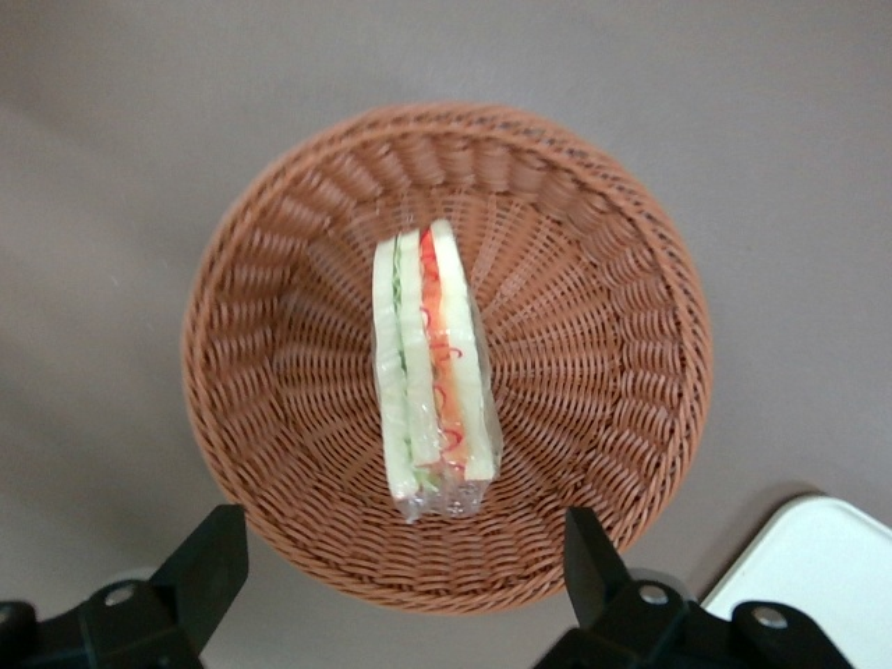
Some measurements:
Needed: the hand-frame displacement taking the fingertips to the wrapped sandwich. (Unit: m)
right 0.004 m, up 0.026 m and forward 0.090 m
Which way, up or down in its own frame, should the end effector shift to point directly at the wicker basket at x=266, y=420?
down
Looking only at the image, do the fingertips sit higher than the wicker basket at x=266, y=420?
no
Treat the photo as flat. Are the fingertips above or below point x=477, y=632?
above
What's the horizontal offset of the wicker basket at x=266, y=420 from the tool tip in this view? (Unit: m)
left 0.102 m
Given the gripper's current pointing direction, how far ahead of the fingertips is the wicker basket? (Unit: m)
0.176 m
